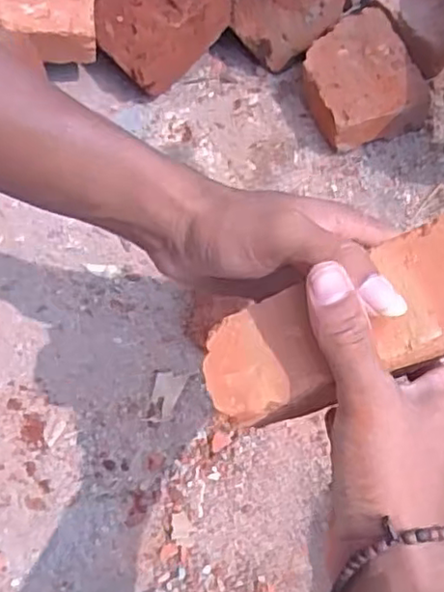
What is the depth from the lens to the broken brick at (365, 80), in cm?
65.7
